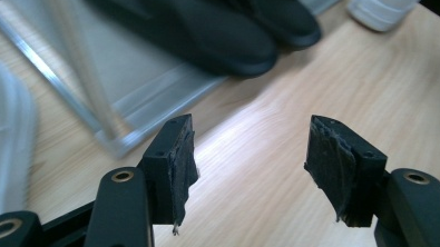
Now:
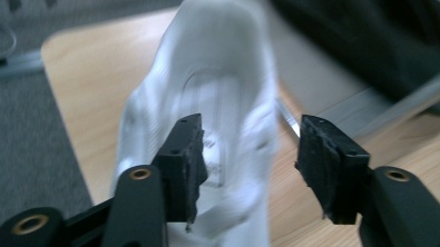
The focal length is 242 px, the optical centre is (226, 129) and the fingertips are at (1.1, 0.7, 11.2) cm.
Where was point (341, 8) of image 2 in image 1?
out of view
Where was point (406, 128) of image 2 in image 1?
[225, 96]
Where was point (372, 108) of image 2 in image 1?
[186, 82]
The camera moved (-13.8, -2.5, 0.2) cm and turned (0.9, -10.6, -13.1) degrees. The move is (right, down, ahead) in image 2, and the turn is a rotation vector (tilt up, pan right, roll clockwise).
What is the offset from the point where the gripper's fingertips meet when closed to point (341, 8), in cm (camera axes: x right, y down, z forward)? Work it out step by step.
Match in image 1: out of view, so can't triangulate
Depth by eye ≈ 26.4 cm
Right of the camera ≈ 12.7 cm
Down from the camera ≈ -13.4 cm
Offset = (right, down, depth) - fingertips = (12.7, -13.4, 26.4) - (1.1, 0.7, 11.2) = (11.6, -14.1, 15.2) cm
Would closing now pinch that exact spot? no
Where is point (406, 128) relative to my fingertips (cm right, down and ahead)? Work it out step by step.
Match in image 1: (225, 96)
Lens distortion: small
Without the rotation = (225, 96) rotated by (-0.9, 10.6, 13.1) degrees = (277, 105)
Disparity in x = 277 - 406 = -129 px
Pixels from centre = 277 - 226 = 51 px
Depth = (focal length · move right - pixels from centre · move ahead) / disparity = (242 · (-13.8) - 51 · 0.2) / (-129) = (-3339.6 - 10.2) / (-129) = -3349.8 / (-129) = 26.0 cm
Right of the camera ≈ 19.6 cm
Down from the camera ≈ -0.1 cm
Offset = (right, down, depth) - fingertips = (19.6, -0.1, 26.0) - (1.1, 0.7, 11.2) = (18.5, -0.8, 14.8) cm
Would closing now pinch that exact spot? no
